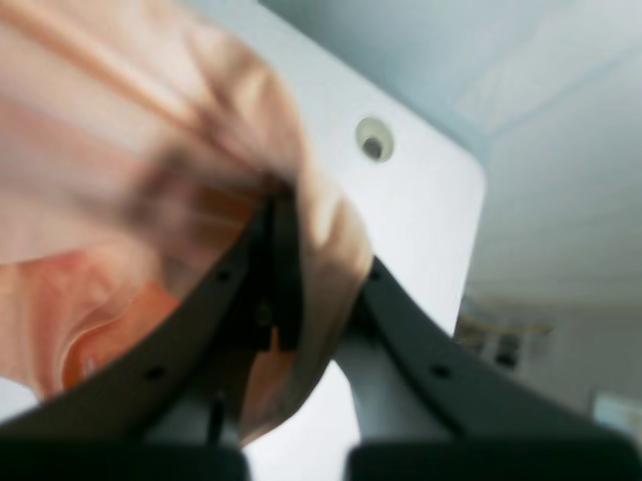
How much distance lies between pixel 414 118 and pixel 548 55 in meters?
0.198

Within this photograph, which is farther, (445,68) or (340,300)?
(445,68)

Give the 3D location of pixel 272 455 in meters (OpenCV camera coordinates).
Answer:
(-0.052, 0.228, 0.384)

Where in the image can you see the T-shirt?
(39, 133)

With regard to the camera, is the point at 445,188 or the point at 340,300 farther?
the point at 445,188

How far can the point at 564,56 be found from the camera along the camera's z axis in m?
0.532

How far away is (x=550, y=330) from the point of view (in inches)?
58.79

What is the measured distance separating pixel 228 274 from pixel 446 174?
1.826ft

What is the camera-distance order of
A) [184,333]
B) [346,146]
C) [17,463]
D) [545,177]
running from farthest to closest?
[545,177], [346,146], [184,333], [17,463]

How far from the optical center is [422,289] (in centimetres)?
52.3

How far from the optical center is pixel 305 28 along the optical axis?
589 millimetres

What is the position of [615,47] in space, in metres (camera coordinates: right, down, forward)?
(0.391, -0.257, 0.504)

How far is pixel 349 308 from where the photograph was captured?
0.089m

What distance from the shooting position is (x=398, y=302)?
78 mm

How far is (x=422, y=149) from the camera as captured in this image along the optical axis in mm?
570

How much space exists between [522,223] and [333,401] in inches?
29.48

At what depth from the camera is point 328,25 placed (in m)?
0.575

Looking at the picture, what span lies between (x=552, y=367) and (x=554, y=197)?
3.124 ft
